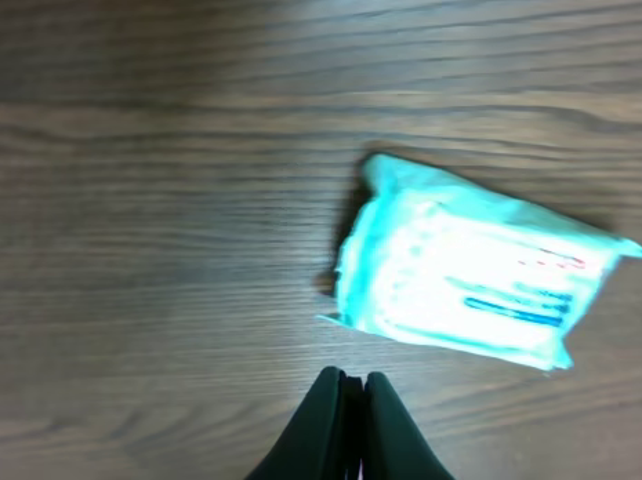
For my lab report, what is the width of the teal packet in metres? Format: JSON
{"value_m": 0.07}
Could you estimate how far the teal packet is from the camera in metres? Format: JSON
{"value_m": 0.18}
